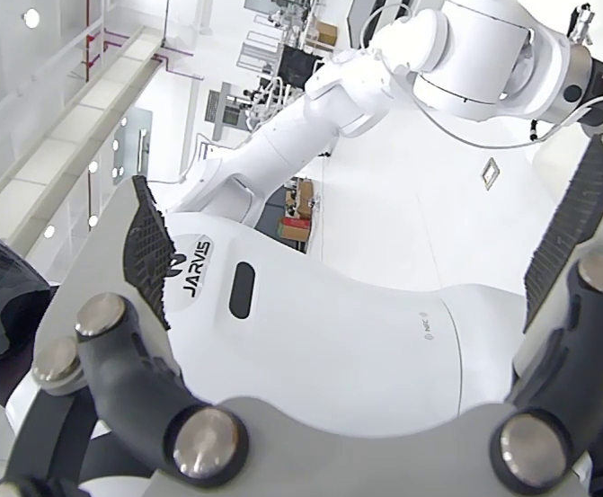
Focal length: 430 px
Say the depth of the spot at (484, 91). 0.315 metres
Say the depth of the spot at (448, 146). 2.609 metres
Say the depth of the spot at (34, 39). 4.878 metres
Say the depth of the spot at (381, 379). 0.472 metres
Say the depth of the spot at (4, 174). 5.110 metres
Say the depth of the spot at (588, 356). 0.062 metres
